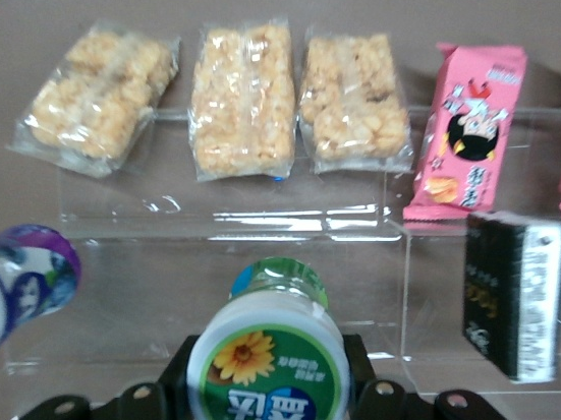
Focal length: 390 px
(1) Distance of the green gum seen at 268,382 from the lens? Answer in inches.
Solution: 5.0
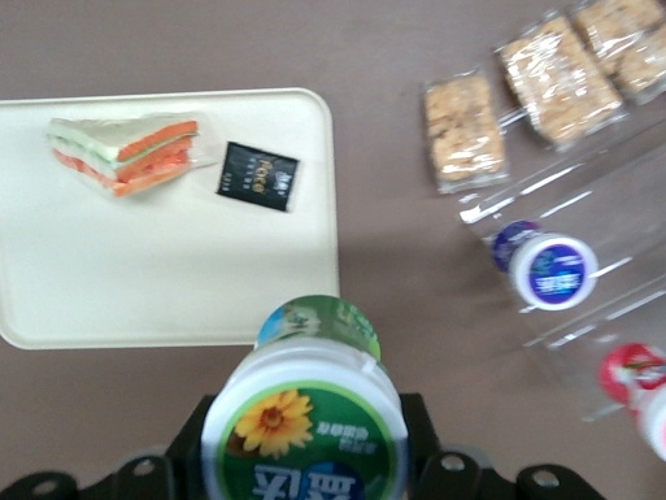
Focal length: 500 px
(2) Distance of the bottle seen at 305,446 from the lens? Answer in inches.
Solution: 5.1
